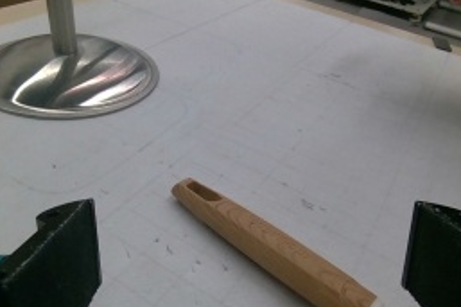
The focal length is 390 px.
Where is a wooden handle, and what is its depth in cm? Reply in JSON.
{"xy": [273, 252], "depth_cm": 18.5}
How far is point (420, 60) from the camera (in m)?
0.472
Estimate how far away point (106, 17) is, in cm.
45.2
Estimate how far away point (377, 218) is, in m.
0.239
